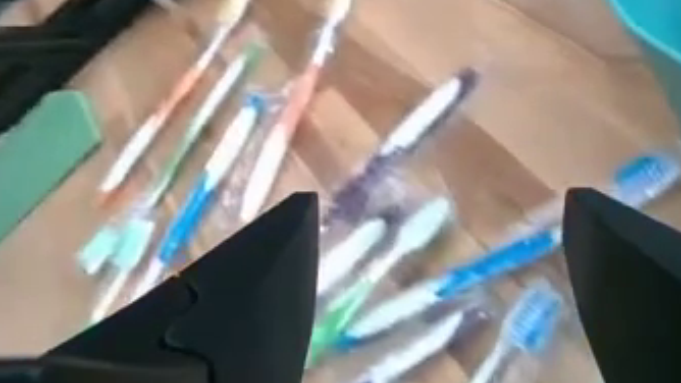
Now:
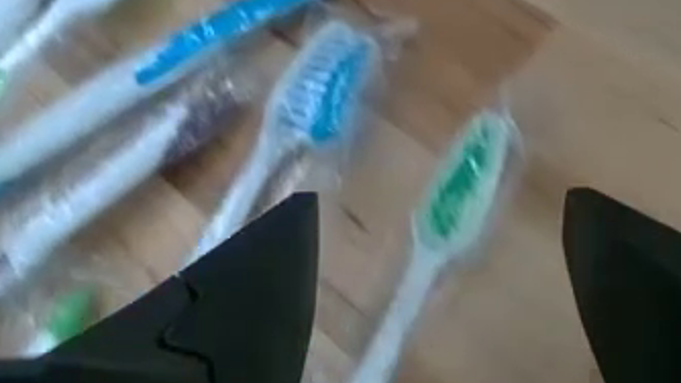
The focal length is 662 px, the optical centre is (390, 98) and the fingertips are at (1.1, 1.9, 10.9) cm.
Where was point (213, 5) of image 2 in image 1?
[479, 253]
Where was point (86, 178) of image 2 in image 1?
[409, 344]
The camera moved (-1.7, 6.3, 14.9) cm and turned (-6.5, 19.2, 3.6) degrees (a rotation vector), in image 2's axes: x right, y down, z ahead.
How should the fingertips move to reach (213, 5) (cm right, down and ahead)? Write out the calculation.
Same point in image 1: (479, 253)
Lens distortion: small
Without the rotation = (479, 253) rotated by (6.5, -19.2, -3.6) degrees = (262, 177)
Disparity in y = 177 - 5 = 172 px
Pixels from centre = 177 - 98 = 79 px
Depth = (focal length * move down - pixels from centre * move ahead) / disparity = (662 * 6.3 - 79 * 14.9) / 172 = (4170.6 - 1177.1) / 172 = 2993.5 / 172 = 17.4 cm
Right of the camera = (x - centre x) * depth / focal length = (213 - 390) * 17.4 / 662 = -4.7 cm
Down from the camera = (y - centre y) * depth / focal length = (5 - 98) * 17.4 / 662 = -2.4 cm
Offset = (right, down, depth) - fingertips = (-4.7, -2.4, 17.4) - (1.1, 1.9, 10.9) = (-5.8, -4.3, 6.5) cm
Between the fingers? no
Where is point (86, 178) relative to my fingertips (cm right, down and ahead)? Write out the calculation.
Same point in image 1: (409, 344)
Lens distortion: small
Without the rotation = (409, 344) rotated by (6.5, -19.2, -3.6) degrees = (198, 275)
Disparity in x = 198 - 86 = 112 px
Pixels from centre = 198 - 390 = -192 px
Depth = (focal length * move right - pixels from centre * move ahead) / disparity = (662 * (-1.7) - (-192) * 14.9) / 112 = (-1125.4 - (-2860.8)) / 112 = 1735.4 / 112 = 15.5 cm
Right of the camera = (x - centre x) * depth / focal length = (86 - 390) * 15.5 / 662 = -7.1 cm
Down from the camera = (y - centre y) * depth / focal length = (178 - 98) * 15.5 / 662 = 1.9 cm
Offset = (right, down, depth) - fingertips = (-7.1, 1.9, 15.5) - (1.1, 1.9, 10.9) = (-8.2, 0.0, 4.6) cm
Between the fingers? no
